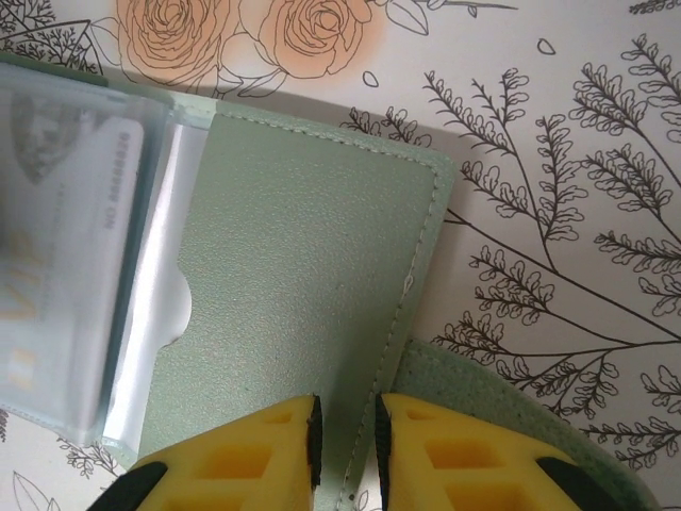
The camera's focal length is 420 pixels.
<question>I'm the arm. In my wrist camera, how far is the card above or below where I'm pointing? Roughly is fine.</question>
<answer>Looks like 26 millimetres up.</answer>
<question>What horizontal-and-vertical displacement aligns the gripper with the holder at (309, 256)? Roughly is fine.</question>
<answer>Just 9 millimetres to the left and 30 millimetres up.</answer>
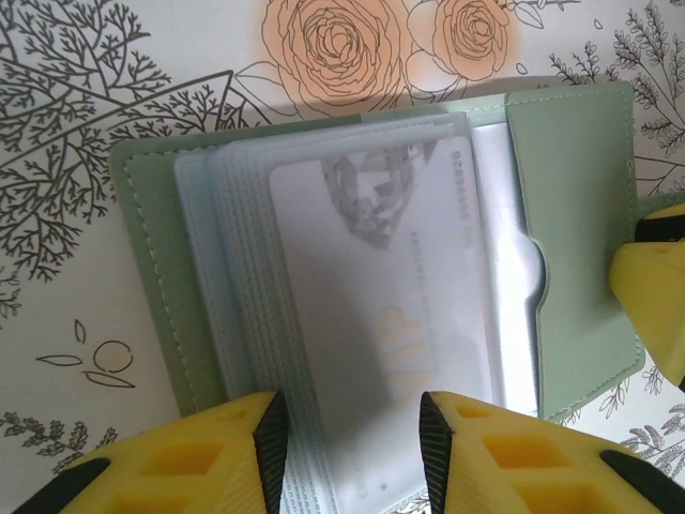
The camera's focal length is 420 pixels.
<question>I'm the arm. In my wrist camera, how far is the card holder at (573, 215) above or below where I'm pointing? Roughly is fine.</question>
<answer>Looks like 26 millimetres up.</answer>
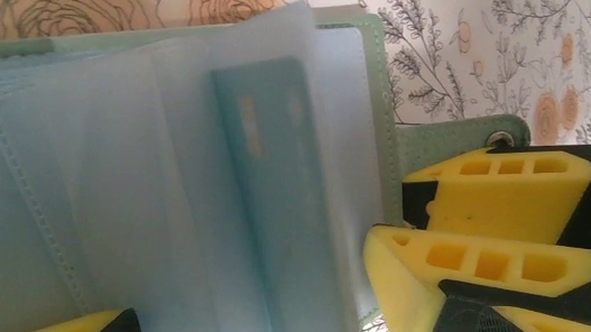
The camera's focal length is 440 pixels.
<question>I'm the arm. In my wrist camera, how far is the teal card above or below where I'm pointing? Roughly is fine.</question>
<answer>Looks like 5 millimetres up.</answer>
